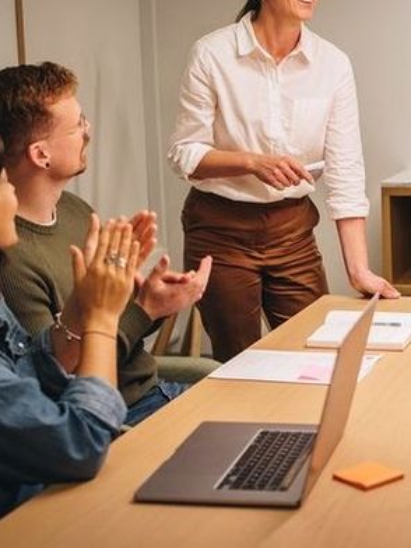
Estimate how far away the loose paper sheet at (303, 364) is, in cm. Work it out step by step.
Edge pixels: (222, 364), (370, 370)
True size ≈ 31.2 cm
Size in pixels = √((370 - 222)² + (370 - 364)²) = 148 px
Focal length ≈ 1140 px
Distance = focal length · true size / size in pixels = 1140 · 31.2 / 148 = 240.3 cm
